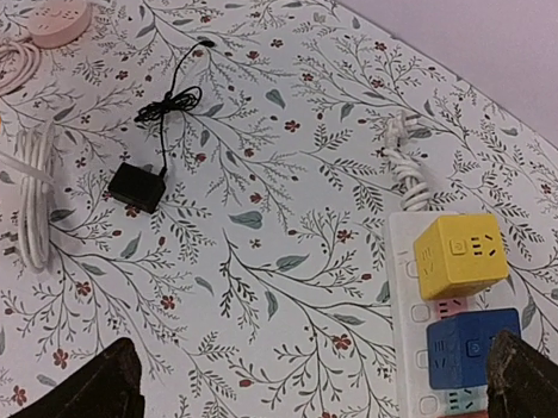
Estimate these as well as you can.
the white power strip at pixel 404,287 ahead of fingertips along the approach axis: 20.0cm
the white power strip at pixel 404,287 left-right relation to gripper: right
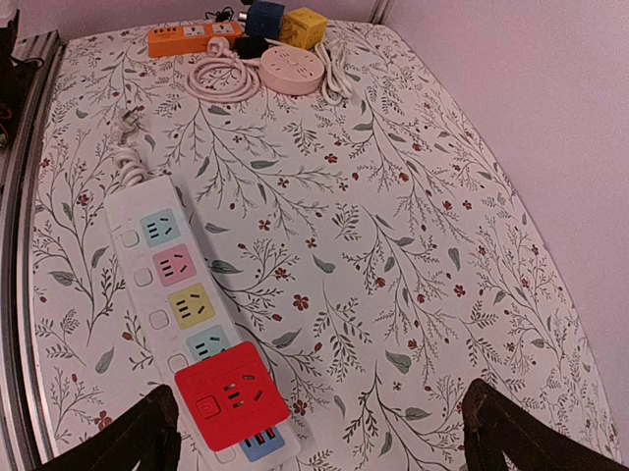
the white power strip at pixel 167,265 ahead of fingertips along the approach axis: 18.3cm
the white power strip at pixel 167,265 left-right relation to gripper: left
